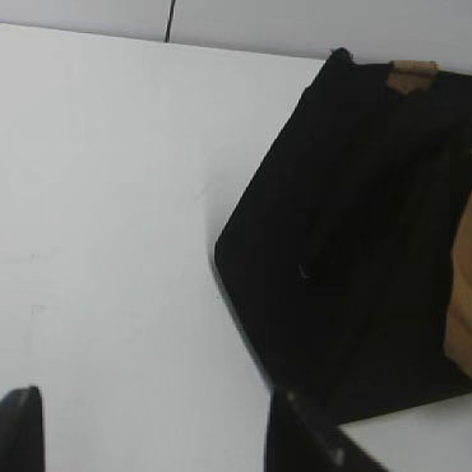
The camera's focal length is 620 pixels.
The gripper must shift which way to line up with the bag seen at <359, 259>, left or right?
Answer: right
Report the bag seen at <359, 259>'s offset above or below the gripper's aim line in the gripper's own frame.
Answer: down by 4.3 cm
